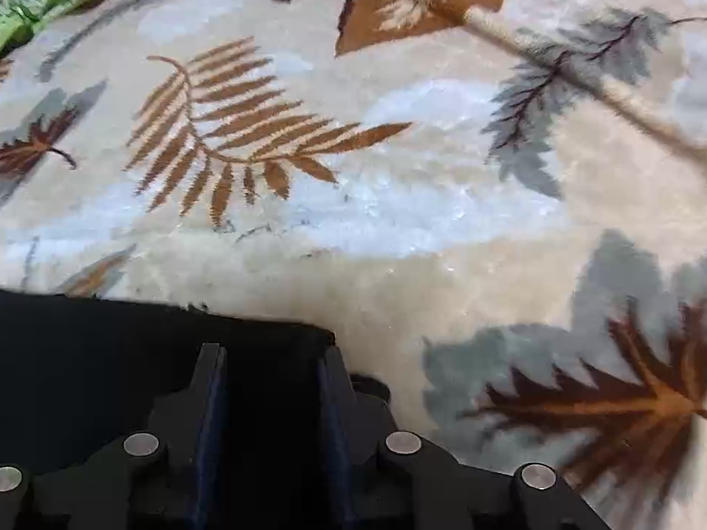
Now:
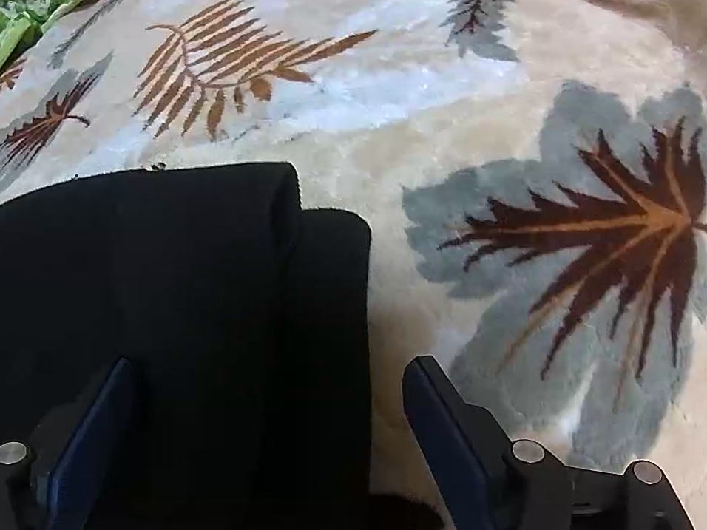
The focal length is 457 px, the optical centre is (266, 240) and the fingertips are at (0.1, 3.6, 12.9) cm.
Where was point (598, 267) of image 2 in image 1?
[602, 451]
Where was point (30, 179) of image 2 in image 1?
[6, 223]
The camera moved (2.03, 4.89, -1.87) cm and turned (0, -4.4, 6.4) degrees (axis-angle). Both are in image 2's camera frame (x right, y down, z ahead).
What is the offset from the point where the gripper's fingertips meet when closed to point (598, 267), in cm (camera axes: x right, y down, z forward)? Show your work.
Match in image 1: (602, 451)
Lens distortion: too large to triangulate
Depth by eye ≈ 11.8 cm
Right of the camera ≈ 10.7 cm
Down from the camera ≈ 0.8 cm
From the fingertips = (right, down, depth) - fingertips = (10.7, 0.8, 11.8) - (0.1, 3.6, 12.9) = (10.6, -2.8, -1.1) cm
Would the fingertips close on that exact spot? no
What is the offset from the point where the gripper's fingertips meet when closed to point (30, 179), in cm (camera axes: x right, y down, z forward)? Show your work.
Match in image 1: (6, 223)
Lens distortion: too large to triangulate
Depth by eye ≈ 29.5 cm
Right of the camera ≈ -16.9 cm
Down from the camera ≈ -4.4 cm
From the fingertips = (right, down, depth) - fingertips = (-16.9, -4.4, 29.5) - (0.1, 3.6, 12.9) = (-17.0, -8.0, 16.6) cm
Would the fingertips close on that exact spot? no
